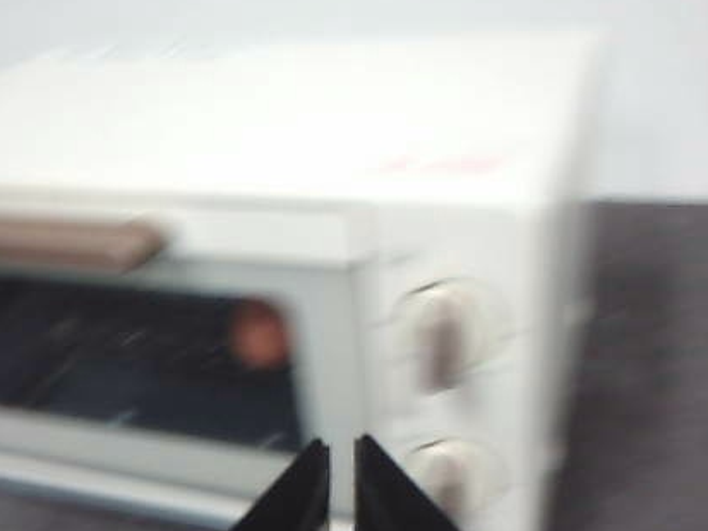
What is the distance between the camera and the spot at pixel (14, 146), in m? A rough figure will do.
0.36 m
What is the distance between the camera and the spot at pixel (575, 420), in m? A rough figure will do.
0.46 m
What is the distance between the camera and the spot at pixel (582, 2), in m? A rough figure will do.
0.62 m
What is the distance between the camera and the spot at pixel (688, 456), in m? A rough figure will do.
0.42 m
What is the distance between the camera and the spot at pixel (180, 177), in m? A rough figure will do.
0.30 m
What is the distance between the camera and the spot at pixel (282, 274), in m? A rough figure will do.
0.30 m
